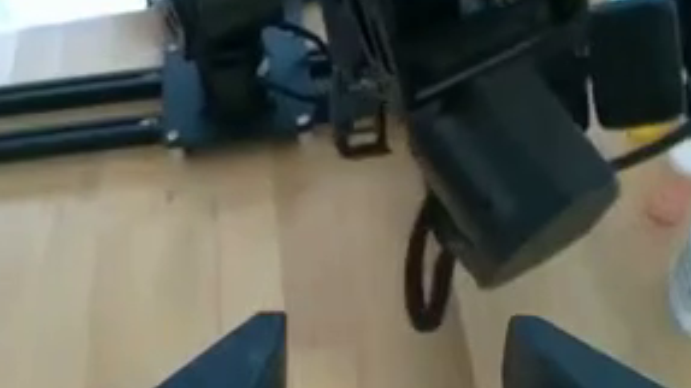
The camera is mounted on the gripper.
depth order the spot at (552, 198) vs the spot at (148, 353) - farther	The spot at (148, 353).
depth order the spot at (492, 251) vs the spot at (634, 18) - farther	The spot at (634, 18).
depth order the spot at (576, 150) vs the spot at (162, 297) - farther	The spot at (162, 297).
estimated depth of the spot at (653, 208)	52.8 cm.
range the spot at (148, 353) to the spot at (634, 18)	36.8 cm.
